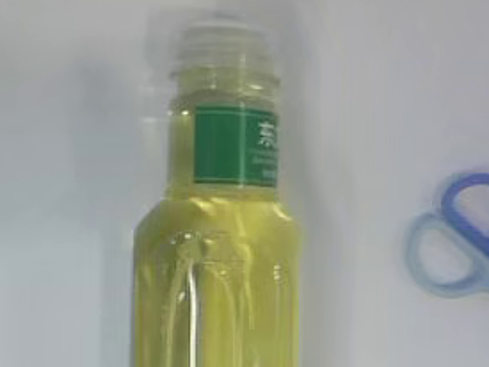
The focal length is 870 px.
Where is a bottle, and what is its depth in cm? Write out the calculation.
Location: (219, 366)
Edges: (132, 312), (297, 314)
Span in the image = √((297 − 132)² + (314 − 312)²) = 165 px
True span ≈ 5.7 cm
Depth = focal length × true span ÷ span in the image = 870 × 5.7 ÷ 165 = 30.1 cm
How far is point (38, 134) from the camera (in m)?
0.35
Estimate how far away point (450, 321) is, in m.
0.35
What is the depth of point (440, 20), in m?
0.35
